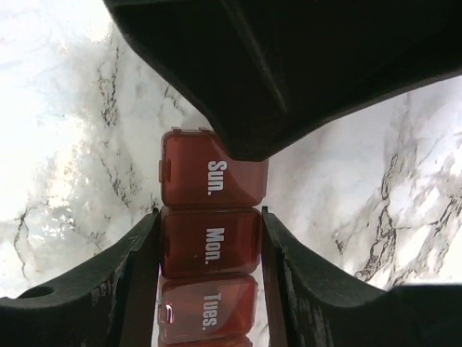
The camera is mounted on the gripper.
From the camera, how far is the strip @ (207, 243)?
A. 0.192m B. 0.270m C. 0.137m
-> C.
